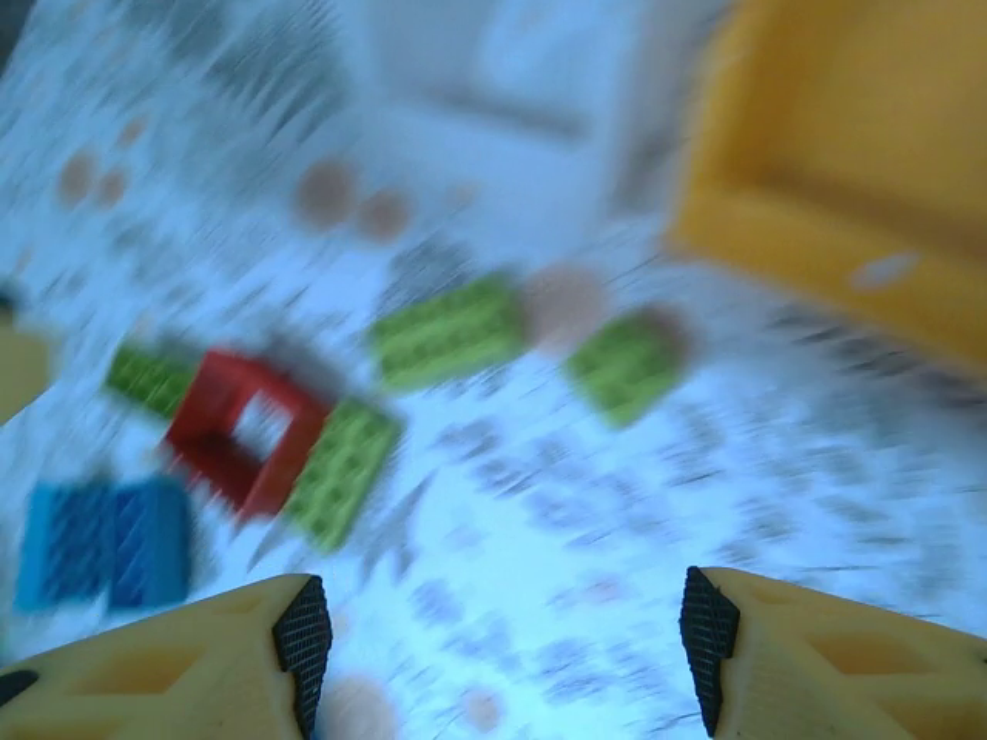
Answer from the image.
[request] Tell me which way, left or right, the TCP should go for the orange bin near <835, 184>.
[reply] Right
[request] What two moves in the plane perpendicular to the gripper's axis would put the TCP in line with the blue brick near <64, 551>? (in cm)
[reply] Left 22.5 cm, down 14.4 cm
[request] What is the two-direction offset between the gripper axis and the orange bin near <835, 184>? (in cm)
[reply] Right 12.2 cm, up 4.1 cm
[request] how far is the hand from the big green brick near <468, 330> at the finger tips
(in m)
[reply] 0.161 m
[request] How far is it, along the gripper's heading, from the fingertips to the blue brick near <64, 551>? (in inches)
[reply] 6.8 in
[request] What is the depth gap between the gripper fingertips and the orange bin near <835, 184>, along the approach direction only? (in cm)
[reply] 15.4 cm
